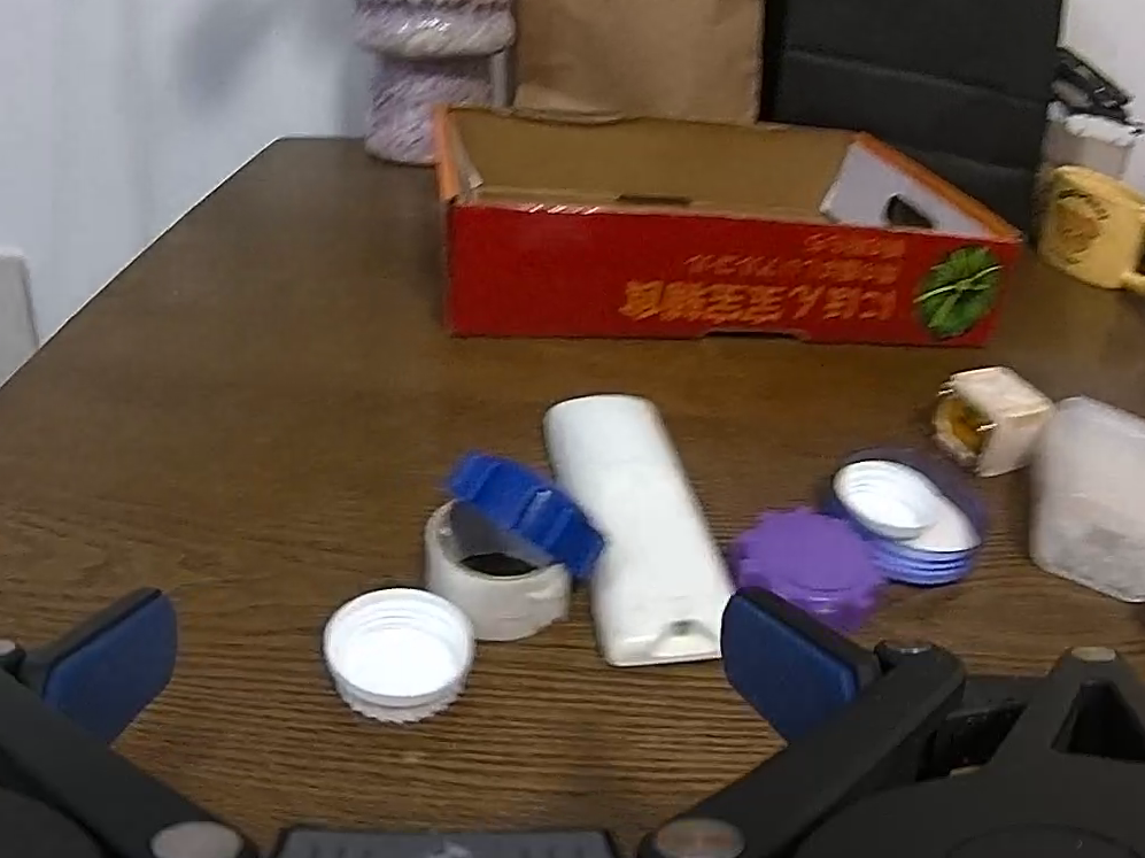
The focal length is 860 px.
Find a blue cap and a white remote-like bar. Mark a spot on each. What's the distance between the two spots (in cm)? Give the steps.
Blue cap: pixel (524, 508), depth ≈ 24.6 cm
White remote-like bar: pixel (633, 536), depth ≈ 27.4 cm
Gap across the image ≈ 4.1 cm
Depth gap = 27.4 - 24.6 = 2.8 cm
Straight-line distance = √(gap across the image² + depth gap²) = √(4.1² + 2.8²) = 5.0 cm
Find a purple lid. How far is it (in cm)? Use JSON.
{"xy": [806, 564], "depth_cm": 25.9}
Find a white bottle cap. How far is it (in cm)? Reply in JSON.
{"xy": [400, 651], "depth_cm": 22.9}
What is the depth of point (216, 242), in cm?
53.2
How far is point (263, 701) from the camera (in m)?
0.231
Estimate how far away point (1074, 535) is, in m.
0.262
